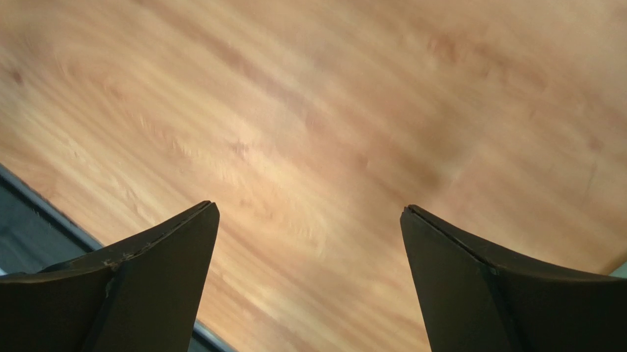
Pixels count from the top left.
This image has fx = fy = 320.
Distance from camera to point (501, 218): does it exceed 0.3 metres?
No.
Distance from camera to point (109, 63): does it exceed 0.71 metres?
No.
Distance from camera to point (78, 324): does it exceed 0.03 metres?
Yes.
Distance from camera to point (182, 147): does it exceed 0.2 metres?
Yes.
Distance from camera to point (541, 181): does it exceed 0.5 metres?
No.
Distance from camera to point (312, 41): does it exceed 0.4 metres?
No.
